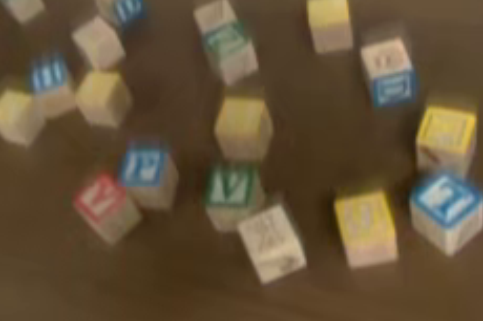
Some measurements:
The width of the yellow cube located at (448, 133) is 0.033 metres.
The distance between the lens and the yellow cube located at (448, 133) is 0.425 metres.
